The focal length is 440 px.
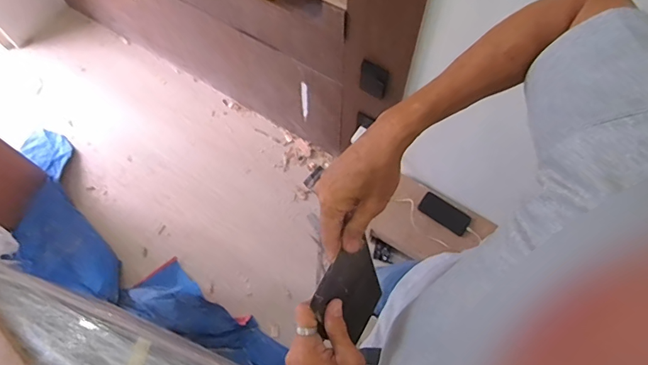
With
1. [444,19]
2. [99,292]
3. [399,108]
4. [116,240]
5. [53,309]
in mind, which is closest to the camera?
[399,108]

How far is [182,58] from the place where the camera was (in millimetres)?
1854

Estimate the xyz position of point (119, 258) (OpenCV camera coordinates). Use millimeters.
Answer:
(-745, 277, 1601)

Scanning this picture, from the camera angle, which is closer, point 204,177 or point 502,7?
point 502,7

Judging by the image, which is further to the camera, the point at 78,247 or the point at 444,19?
the point at 78,247

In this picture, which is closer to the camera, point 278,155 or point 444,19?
point 444,19

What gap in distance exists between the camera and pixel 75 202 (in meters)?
1.691

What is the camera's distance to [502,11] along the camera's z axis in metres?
0.868

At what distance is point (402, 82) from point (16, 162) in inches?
51.11

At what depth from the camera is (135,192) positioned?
5.579 ft

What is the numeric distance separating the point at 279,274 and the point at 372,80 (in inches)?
30.47

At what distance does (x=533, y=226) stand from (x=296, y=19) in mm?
1066

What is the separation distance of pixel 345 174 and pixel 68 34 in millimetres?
2057

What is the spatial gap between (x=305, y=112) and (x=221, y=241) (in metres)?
0.567

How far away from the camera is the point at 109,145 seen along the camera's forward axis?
5.848 feet

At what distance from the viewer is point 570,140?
0.281 metres

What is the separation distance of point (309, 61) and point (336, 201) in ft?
3.246

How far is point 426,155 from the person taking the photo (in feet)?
5.027

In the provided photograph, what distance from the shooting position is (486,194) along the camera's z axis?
154.4 centimetres

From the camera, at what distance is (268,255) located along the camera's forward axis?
1.615 m

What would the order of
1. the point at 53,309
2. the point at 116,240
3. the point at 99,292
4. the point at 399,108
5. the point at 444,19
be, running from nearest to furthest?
the point at 399,108 < the point at 53,309 < the point at 444,19 < the point at 99,292 < the point at 116,240

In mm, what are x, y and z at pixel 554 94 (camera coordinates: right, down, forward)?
(175, -67, 334)

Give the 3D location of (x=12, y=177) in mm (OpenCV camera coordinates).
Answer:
(-1035, -18, 1456)
